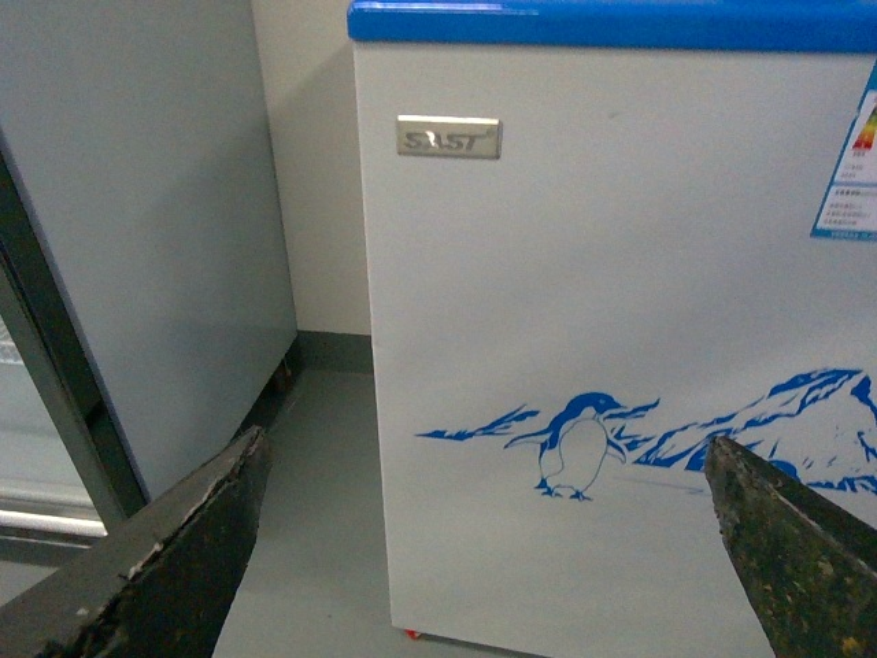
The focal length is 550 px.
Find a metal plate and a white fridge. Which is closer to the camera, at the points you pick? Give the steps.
Metal plate: at (448, 137), depth ≈ 35.8 cm
White fridge: at (617, 303), depth ≈ 40.7 cm
Depths: 35.8 < 40.7
Answer: metal plate
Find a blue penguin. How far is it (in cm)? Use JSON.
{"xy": [576, 444], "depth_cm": 48.3}
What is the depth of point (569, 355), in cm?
43.8
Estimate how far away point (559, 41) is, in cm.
32.0
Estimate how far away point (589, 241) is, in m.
0.386
